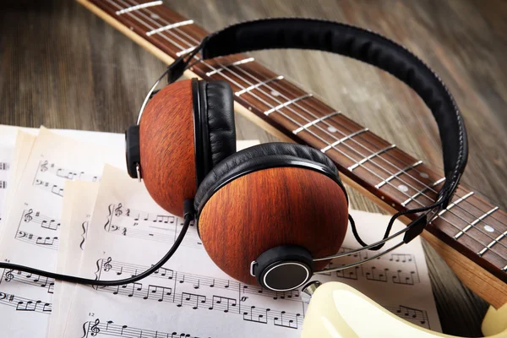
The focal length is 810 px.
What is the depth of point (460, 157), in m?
0.45
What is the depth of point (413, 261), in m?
0.48
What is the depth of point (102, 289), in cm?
44.2
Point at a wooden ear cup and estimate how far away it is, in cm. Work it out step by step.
Location: (273, 217)
Edges: (200, 234), (346, 202)
Apparent span = sqrt((346 - 200)^2 + (234 - 202)^2) = 149 px
Actual span: about 7.2 cm
Depth = focal length * actual span / apparent span = 810 * 7.2 / 149 = 39.1 cm
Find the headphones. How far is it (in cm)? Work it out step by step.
Location: (270, 181)
Edges: (131, 176), (463, 125)
Apparent span = sqrt((463 - 131)^2 + (176 - 125)^2) = 336 px
Actual span: about 17.0 cm
Depth = focal length * actual span / apparent span = 810 * 17.0 / 336 = 41.0 cm
